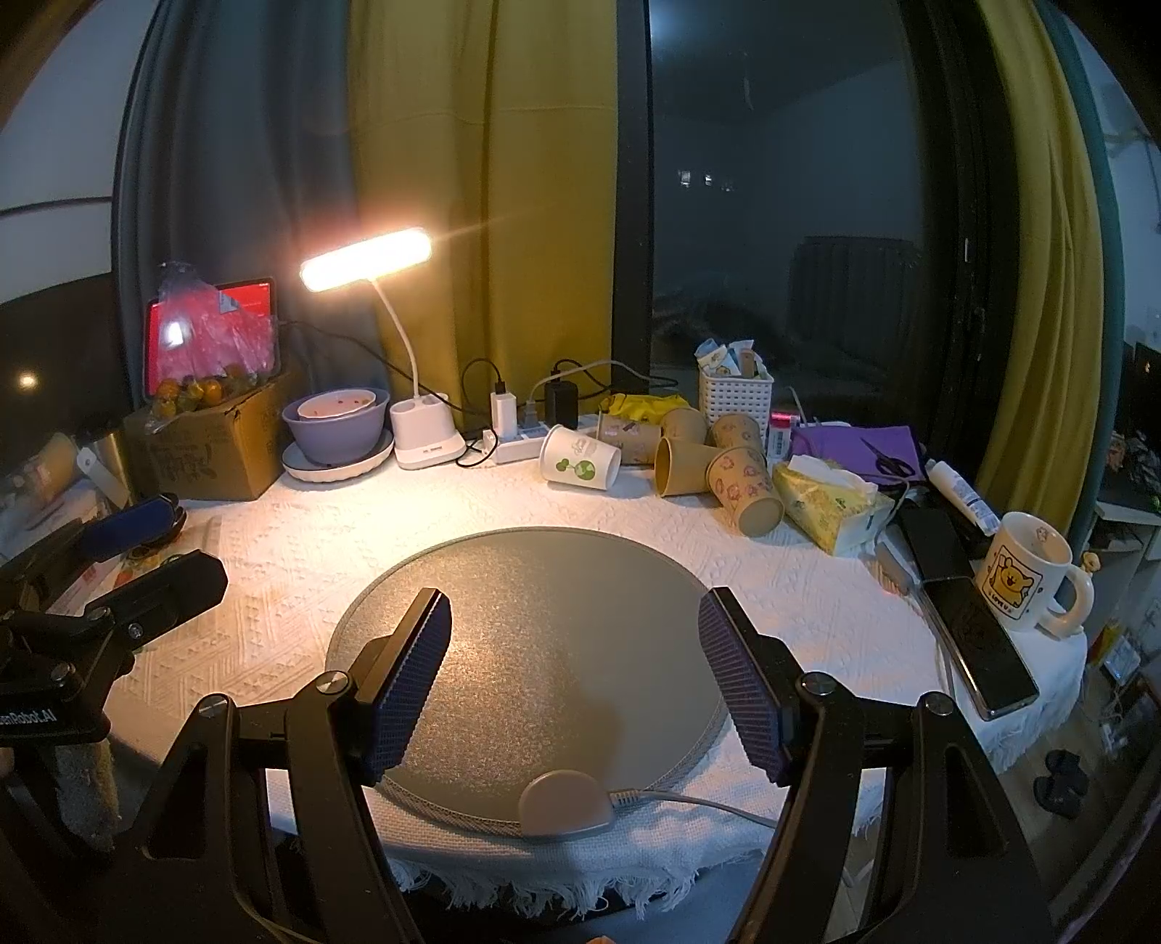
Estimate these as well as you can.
1. What's the depth to the cardboard box at <223, 450>? [inches] A rough figure will do. Leave out the unit.
18
2. How much distance separates the camera from the white paper cup at <574, 457>? [inches] A rough figure will do. Leave out the unit.
21
